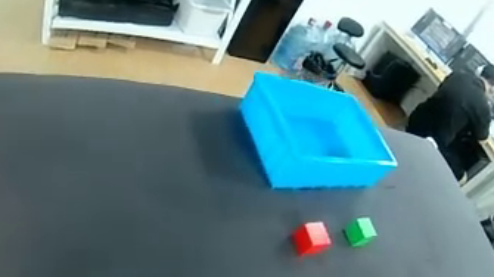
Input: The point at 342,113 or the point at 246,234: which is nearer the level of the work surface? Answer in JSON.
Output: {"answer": "point at 246,234"}
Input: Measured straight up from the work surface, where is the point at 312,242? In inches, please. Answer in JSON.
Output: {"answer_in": 1.0}
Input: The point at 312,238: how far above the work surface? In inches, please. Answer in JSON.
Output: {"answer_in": 1.0}
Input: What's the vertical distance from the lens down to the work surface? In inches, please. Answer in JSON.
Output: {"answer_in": 10.9}
